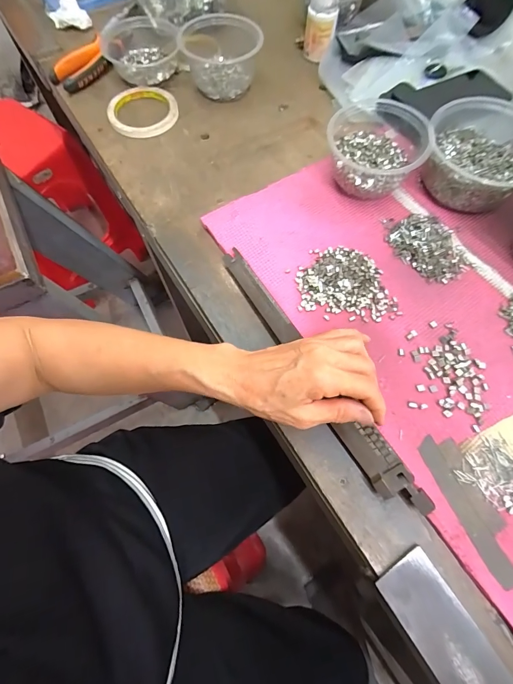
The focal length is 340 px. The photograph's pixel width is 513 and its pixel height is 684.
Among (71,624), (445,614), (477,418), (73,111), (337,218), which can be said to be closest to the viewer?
(71,624)

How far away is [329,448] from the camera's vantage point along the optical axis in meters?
0.33

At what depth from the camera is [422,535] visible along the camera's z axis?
297 mm

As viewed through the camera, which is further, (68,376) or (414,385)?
(414,385)

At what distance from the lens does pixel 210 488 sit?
1.530 feet

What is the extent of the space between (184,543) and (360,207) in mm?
480

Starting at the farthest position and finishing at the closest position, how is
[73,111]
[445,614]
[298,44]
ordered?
[298,44], [73,111], [445,614]

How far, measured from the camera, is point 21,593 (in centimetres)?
21.1

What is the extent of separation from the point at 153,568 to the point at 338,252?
401 mm

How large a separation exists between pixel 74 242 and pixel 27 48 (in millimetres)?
333

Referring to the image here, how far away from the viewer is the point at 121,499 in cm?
38.9

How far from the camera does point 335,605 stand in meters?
0.82

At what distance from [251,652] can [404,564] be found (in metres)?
0.30

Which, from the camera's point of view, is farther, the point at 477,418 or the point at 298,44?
the point at 298,44

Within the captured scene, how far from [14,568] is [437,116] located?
573 millimetres

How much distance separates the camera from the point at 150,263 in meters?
1.21

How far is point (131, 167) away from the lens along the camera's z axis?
459mm

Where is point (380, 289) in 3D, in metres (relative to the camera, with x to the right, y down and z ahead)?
(0.136, -0.057, 0.373)

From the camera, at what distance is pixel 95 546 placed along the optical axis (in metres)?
0.31

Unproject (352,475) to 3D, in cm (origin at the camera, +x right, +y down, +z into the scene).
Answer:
(8.9, 12.3, 31.6)

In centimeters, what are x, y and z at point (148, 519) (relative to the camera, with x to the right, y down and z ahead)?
(-12.8, 21.0, 40.3)

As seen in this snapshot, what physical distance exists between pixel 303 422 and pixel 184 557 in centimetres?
29.1

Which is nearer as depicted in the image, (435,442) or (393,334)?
(435,442)
